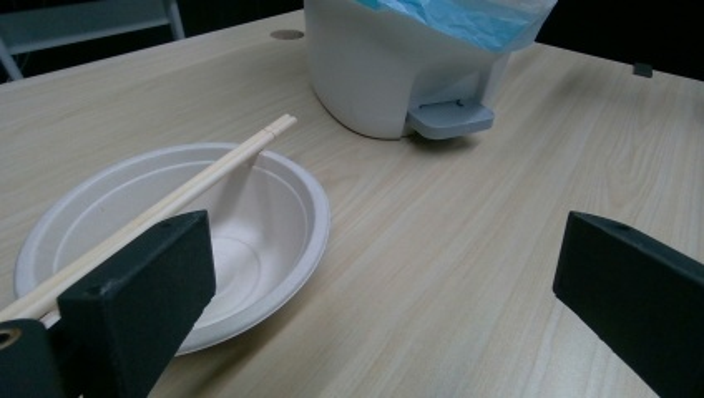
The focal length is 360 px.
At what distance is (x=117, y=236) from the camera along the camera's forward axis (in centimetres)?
14.2

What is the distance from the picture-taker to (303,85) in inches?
15.49

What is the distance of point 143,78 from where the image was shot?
15.26 inches

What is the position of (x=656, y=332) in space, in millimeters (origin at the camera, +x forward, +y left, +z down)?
(64, -55, 24)

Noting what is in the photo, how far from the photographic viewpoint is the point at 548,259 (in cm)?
22.2

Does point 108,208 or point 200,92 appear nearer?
point 108,208

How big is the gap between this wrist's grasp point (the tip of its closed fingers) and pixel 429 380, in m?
0.095

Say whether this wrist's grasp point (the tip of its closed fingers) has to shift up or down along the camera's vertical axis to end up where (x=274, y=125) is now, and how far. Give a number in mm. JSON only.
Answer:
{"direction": "up", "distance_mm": 54}

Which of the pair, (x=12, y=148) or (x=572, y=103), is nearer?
(x=12, y=148)

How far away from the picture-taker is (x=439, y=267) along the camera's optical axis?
0.214 m

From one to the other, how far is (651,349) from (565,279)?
0.021 metres

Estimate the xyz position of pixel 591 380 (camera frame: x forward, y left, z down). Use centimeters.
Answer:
(16.7, -11.2, 8.5)

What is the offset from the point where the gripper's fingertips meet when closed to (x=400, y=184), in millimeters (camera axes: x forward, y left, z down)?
(158, -27, -18)

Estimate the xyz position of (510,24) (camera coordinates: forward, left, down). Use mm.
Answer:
(265, -117, -130)

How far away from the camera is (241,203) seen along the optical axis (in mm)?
223

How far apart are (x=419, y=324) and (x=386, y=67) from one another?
200 mm

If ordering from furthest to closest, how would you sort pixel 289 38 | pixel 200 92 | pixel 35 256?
pixel 289 38 → pixel 200 92 → pixel 35 256

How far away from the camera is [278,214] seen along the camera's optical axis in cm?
21.1

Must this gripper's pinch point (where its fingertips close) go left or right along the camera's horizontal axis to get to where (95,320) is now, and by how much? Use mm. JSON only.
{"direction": "left", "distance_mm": 49}

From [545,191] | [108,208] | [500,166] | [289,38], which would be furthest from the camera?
[289,38]

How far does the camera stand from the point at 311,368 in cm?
16.6

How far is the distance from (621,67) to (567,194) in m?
0.341

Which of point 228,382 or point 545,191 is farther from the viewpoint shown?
point 545,191

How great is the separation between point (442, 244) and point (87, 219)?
0.649 feet

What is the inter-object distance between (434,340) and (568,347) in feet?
0.222

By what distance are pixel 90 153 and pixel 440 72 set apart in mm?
287

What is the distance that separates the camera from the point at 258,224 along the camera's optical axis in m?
0.221
